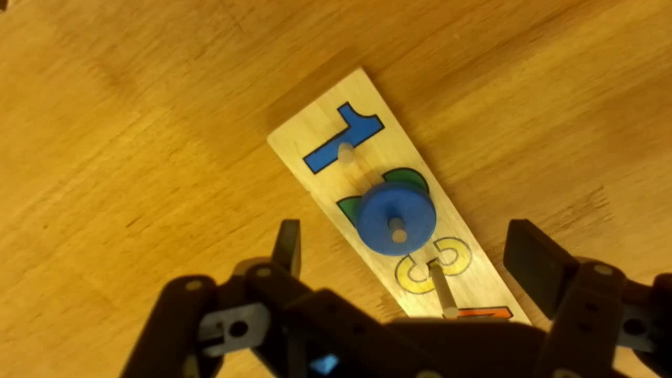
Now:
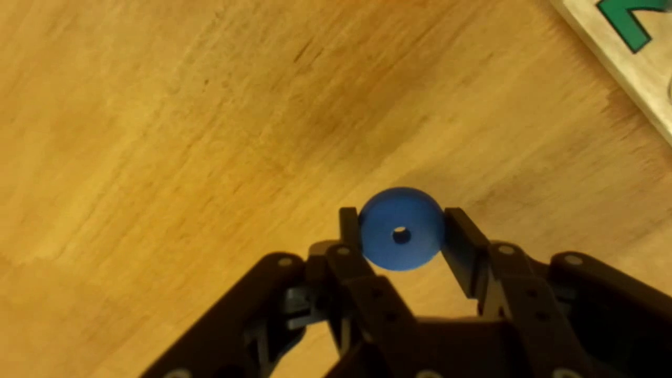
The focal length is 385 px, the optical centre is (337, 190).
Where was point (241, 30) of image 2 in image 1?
[81, 195]
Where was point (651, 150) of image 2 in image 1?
hidden
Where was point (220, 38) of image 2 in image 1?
[61, 197]
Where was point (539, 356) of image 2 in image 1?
on the gripper
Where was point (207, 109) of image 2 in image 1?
[44, 246]
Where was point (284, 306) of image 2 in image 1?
on the gripper
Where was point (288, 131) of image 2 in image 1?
[117, 275]
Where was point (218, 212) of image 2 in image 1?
[46, 326]
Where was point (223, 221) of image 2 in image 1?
[51, 333]
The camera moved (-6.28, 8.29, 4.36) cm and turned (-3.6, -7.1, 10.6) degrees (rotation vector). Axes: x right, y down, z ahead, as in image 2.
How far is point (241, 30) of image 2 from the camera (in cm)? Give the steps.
Same point in image 1: (81, 195)
Lens distortion: small
Without the rotation = (81, 195) rotated by (3.6, 7.1, -10.6) degrees = (148, 211)
Parallax in y = 211 - 30 = 181 px
Pixels from centre = 211 - 190 = 21 px
Depth = (focal length · move down - pixels from centre · move ahead) / parallax = (385 · 8.29 - 21 · 4.36) / 181 = (3191.65 - 91.56) / 181 = 3100.09 / 181 = 17.1 cm
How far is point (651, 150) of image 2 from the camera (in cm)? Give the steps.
Same point in image 1: hidden, so can't triangulate
Estimated depth ≈ 18.9 cm
